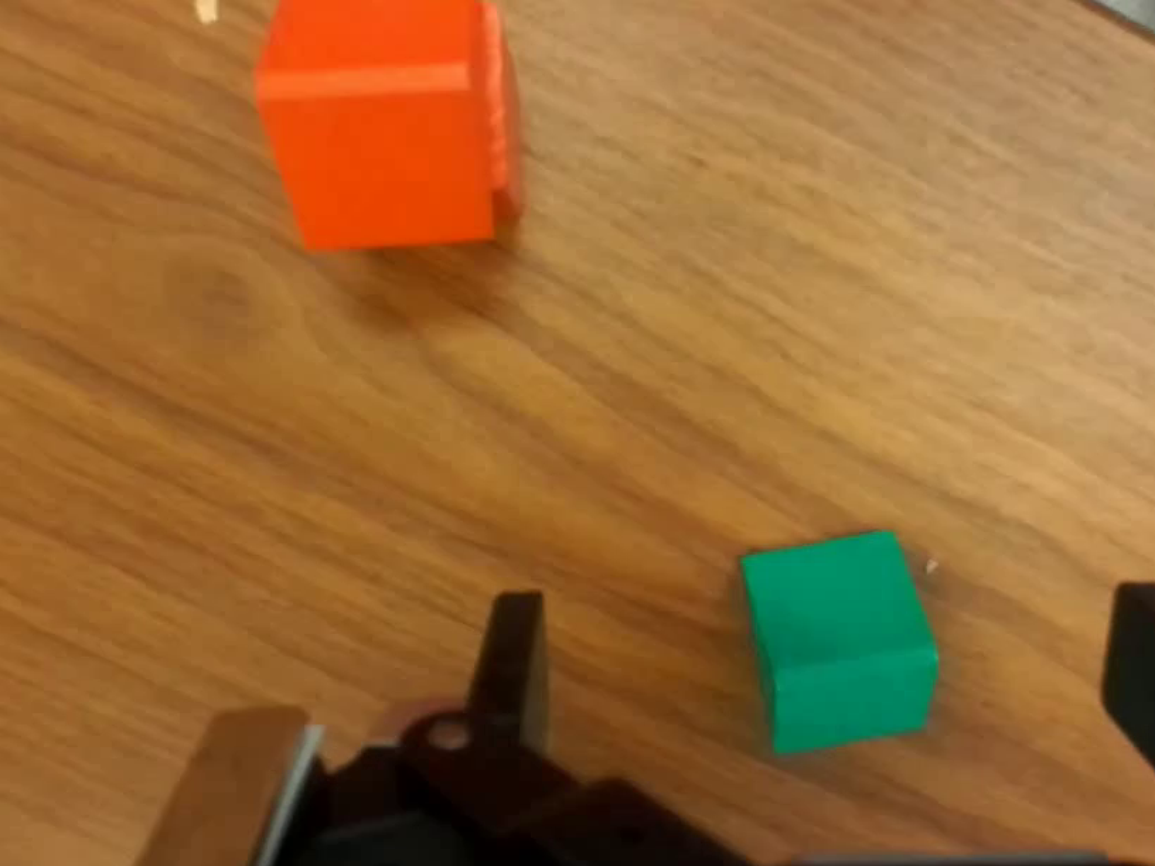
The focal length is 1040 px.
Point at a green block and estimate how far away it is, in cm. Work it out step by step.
Position in the image: (841, 643)
Endpoints: (824, 541), (860, 740)
Size in pixels = √((860 − 824)² + (740 − 541)²) = 202 px
True size ≈ 3.6 cm
Depth = focal length × true size / size in pixels = 1040 × 3.6 / 202 = 18.5 cm
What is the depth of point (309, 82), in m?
0.140
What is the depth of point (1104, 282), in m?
0.193
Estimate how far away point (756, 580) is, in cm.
18.7
